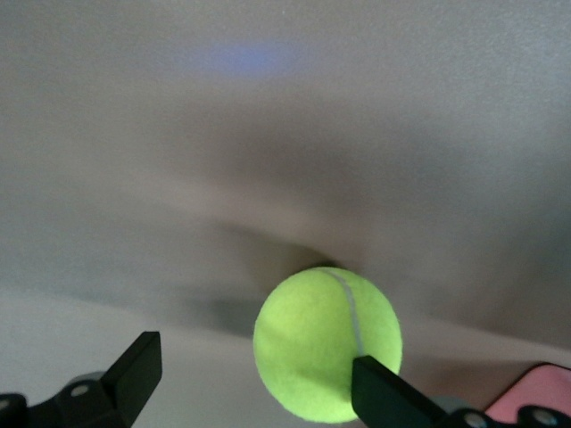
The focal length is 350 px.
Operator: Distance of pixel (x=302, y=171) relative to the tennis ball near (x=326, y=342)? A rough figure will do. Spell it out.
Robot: Sixty-nine millimetres.
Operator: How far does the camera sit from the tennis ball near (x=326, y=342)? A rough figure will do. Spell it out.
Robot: One hundred thirty-five millimetres.
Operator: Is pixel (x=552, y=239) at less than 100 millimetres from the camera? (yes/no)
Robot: No.
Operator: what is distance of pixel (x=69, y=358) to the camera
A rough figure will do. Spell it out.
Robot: One hundred eighty-two millimetres.
